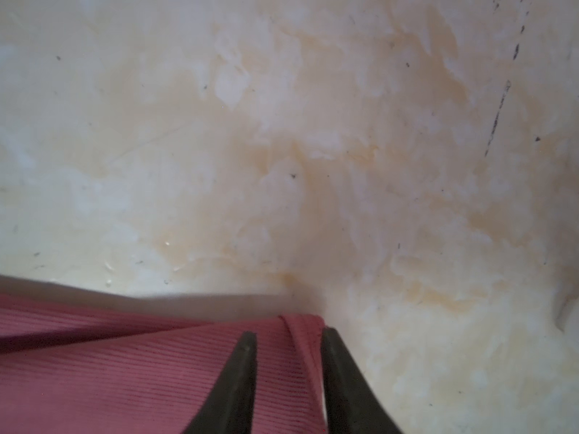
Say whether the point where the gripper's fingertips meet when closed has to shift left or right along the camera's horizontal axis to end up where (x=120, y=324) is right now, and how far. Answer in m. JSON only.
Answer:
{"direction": "left", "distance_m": 0.074}

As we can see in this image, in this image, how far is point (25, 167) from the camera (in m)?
0.097

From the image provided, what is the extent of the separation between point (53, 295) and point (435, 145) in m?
0.199

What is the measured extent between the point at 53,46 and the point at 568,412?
386mm

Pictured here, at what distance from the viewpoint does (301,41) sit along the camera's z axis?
11.3cm

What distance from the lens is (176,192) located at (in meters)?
0.111

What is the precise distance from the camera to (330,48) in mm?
116

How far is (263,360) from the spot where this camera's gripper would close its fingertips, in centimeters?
2.4

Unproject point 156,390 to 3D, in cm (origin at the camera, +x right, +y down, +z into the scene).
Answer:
(-5.8, 7.1, 10.8)

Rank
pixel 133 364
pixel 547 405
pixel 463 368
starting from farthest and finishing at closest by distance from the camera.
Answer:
pixel 547 405 > pixel 463 368 > pixel 133 364

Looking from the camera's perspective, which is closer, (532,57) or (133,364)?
(133,364)

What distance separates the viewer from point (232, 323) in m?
0.119

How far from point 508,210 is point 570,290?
0.084 m

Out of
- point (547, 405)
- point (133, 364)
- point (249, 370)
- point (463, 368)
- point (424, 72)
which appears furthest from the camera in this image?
point (547, 405)

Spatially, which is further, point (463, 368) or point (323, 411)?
point (463, 368)

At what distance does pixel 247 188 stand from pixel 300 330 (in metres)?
0.069

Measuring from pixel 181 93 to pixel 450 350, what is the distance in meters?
0.207

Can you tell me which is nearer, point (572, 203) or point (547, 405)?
point (572, 203)

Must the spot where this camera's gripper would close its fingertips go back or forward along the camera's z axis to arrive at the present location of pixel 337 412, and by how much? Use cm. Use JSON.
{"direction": "back", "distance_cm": 2.1}

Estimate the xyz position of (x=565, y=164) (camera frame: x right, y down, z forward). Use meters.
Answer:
(0.180, -0.032, 0.158)

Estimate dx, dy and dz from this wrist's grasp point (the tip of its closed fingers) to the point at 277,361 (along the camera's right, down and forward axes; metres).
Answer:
(-0.004, 0.014, 0.018)

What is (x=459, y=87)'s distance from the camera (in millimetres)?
134

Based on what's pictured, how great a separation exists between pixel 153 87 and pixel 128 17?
2.6 cm

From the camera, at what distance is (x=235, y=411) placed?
0.207ft

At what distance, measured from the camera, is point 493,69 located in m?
0.137

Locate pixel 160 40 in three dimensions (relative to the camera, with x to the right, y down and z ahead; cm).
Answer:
(-5.5, -7.0, 10.1)

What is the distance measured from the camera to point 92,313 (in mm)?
106
